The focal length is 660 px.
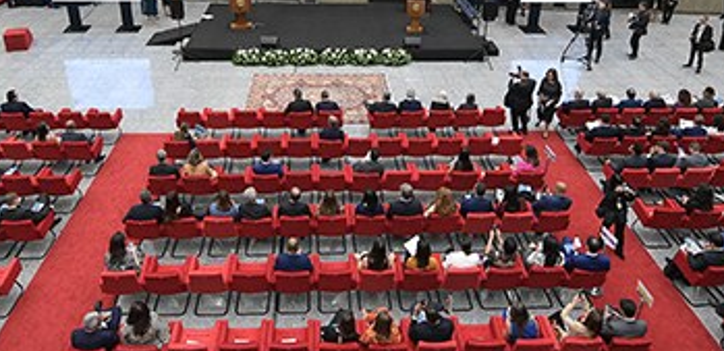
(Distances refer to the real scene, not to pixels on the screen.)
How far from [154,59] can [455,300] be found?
1223 centimetres

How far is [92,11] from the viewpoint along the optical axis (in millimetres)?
21920

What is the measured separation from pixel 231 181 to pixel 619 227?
6.14 metres

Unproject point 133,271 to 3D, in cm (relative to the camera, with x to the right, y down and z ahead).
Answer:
(-307, 128, 875)

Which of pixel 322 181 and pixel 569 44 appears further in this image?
pixel 569 44

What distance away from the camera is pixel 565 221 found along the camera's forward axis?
1008cm

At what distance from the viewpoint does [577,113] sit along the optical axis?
45.5 ft

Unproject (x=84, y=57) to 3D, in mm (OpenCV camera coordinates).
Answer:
(-7681, -3261, 18009)

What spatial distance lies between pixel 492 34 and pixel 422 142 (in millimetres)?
9933

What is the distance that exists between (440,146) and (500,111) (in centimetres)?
208

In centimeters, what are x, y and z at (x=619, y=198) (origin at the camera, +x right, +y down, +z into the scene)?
(384, 34, 1006)

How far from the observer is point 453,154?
12710 mm

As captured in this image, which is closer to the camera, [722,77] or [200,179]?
[200,179]

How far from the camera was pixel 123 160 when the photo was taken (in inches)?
500

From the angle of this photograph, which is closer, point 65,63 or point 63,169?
point 63,169

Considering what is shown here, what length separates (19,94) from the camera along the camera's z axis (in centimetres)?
1561

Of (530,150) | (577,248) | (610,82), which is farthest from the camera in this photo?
(610,82)

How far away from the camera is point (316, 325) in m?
8.00

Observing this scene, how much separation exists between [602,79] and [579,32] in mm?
3178

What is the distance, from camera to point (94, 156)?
12212mm

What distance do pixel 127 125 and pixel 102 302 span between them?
6013 mm

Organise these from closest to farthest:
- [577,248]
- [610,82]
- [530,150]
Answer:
[577,248], [530,150], [610,82]

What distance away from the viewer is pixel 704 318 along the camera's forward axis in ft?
30.2
